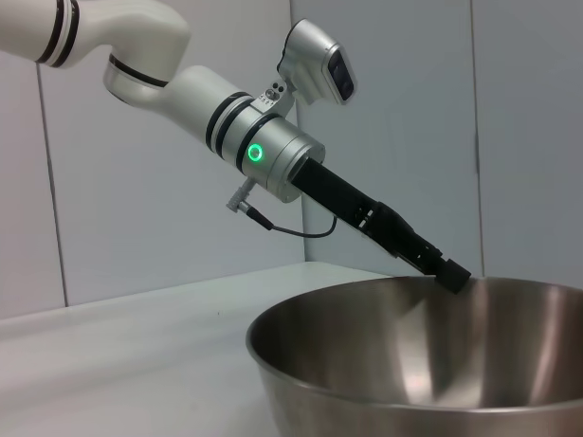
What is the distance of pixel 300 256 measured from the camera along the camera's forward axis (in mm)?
1024

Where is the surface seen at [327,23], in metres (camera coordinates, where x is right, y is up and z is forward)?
(0.056, 0.303, 0.895)

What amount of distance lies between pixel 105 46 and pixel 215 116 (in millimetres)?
429

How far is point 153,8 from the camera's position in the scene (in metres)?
0.46

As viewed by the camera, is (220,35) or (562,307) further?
(220,35)

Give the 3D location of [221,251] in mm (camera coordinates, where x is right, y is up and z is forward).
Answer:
(-115, -54, 940)

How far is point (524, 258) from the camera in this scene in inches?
25.86

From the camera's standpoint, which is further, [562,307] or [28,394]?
[28,394]

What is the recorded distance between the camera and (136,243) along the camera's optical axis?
2.834 feet

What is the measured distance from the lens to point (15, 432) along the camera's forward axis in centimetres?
42.9

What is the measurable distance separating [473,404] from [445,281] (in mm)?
83

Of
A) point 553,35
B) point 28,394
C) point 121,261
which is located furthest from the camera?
point 121,261

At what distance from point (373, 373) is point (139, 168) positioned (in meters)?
0.57

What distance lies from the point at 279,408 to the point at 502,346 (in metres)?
0.19

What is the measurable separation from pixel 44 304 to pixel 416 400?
1.957 ft

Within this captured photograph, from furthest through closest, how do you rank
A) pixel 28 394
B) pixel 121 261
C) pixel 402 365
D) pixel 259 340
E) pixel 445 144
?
pixel 121 261, pixel 445 144, pixel 28 394, pixel 402 365, pixel 259 340

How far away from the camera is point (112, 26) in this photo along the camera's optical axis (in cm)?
44.8

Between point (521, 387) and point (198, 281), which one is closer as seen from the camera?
point (521, 387)

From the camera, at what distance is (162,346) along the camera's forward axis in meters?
0.61

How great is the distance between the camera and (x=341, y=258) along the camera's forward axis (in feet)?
3.13

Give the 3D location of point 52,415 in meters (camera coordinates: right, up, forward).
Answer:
(-0.186, -0.154, 0.454)

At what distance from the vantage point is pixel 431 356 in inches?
15.74

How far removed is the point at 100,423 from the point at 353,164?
56.3cm
